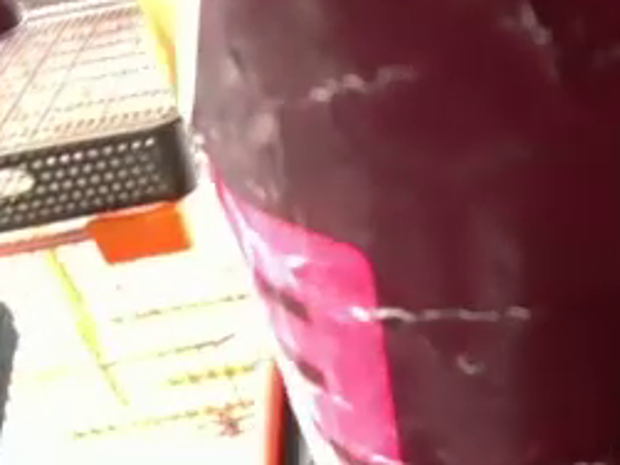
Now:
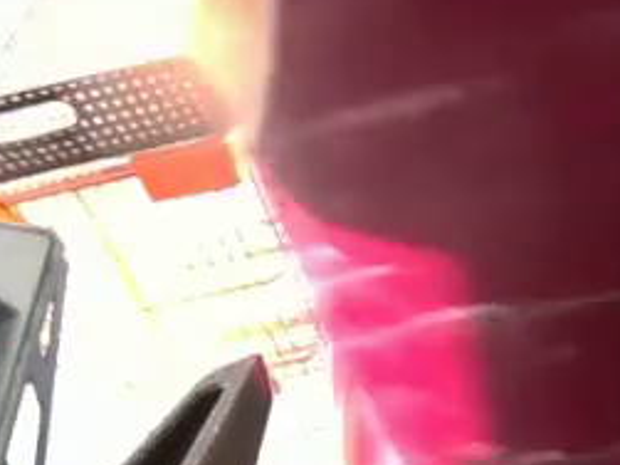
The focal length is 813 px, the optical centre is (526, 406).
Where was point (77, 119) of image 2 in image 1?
[33, 186]
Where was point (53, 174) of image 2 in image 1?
[8, 235]
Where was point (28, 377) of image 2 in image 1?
out of view
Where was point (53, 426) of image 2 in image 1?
out of view
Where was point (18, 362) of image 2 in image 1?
out of view
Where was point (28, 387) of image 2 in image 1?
out of view
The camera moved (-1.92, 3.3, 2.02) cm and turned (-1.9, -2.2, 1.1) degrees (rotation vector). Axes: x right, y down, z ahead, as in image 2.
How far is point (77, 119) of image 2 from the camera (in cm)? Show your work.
In image 1: (33, 186)
Lens distortion: small
With the camera's turn undone = (33, 186) rotated by (1.9, 2.2, -1.1) degrees = (66, 171)
Disparity in y = 171 - 119 = 52 px
Pixels from centre = 171 - 406 = -235 px
Depth = (focal length × move down - pixels from centre × move ahead) / disparity = (813 × 3.3 - (-235) × 2.02) / 52 = (2682.9 - (-474.7)) / 52 = 3157.6 / 52 = 60.7 cm
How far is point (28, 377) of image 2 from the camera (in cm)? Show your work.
In image 1: out of view, so can't triangulate
Depth ≈ 43.4 cm
